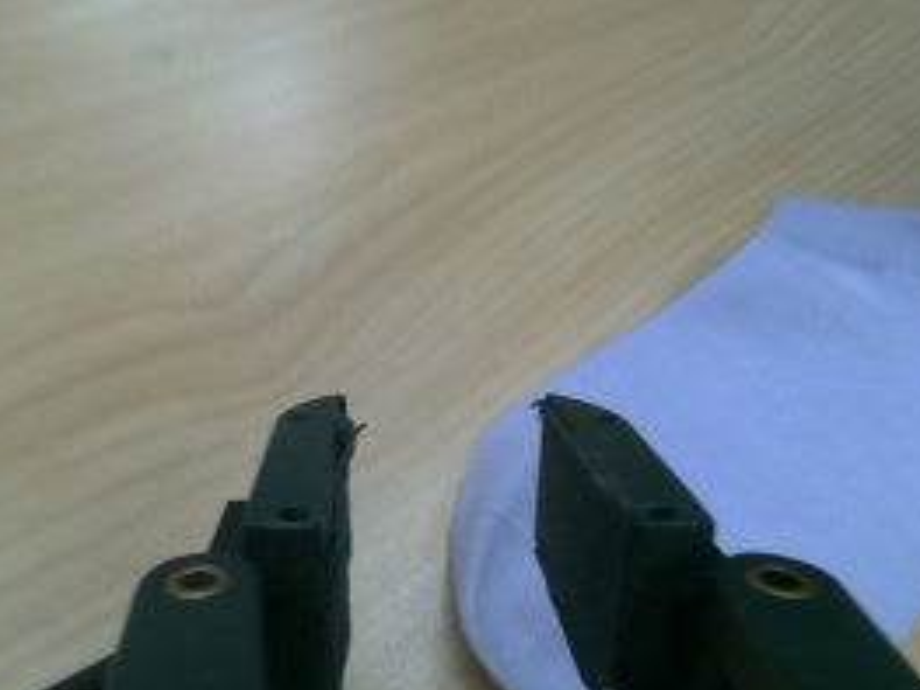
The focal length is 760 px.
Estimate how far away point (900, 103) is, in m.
0.240
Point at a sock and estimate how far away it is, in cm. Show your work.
Pixel: (865, 387)
Endpoints: (676, 306), (914, 621)
Apparent size = sqrt((914 - 676)^2 + (621 - 306)^2) = 395 px
Actual size: about 8.3 cm
Depth = focal length * actual size / apparent size = 760 * 8.3 / 395 = 16.0 cm
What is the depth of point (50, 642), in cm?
13.7
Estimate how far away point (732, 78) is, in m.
0.243
